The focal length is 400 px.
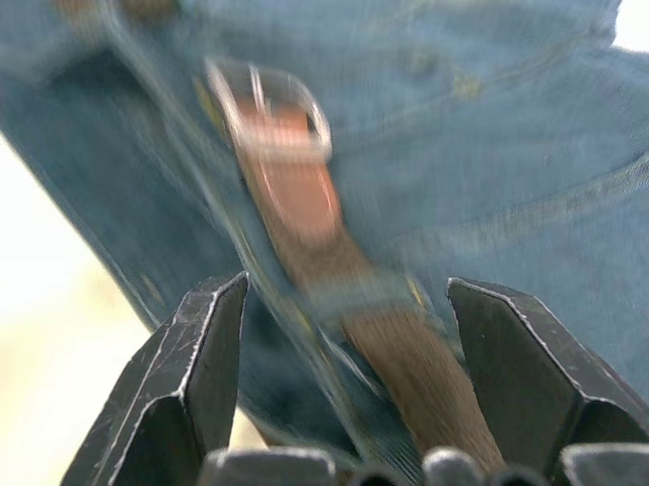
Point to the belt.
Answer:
(304, 208)

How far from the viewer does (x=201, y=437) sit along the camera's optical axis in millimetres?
65

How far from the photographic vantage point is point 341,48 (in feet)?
0.699

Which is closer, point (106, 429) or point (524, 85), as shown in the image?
point (106, 429)

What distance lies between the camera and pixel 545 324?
7.2cm

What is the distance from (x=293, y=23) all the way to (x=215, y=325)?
0.192 m

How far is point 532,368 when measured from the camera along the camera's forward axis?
7.0cm

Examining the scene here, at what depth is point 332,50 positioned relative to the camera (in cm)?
21.1

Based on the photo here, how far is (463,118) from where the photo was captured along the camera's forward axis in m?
0.207

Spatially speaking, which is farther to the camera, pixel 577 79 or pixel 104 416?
pixel 577 79

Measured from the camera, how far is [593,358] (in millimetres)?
65

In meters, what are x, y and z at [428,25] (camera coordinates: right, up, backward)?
(0.062, 0.135, -0.240)

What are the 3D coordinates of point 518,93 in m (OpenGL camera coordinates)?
(0.110, 0.087, -0.225)

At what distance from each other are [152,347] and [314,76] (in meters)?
0.169

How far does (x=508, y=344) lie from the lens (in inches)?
3.03

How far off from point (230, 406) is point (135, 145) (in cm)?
11.6

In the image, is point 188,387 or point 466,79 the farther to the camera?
point 466,79

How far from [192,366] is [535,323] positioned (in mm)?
60
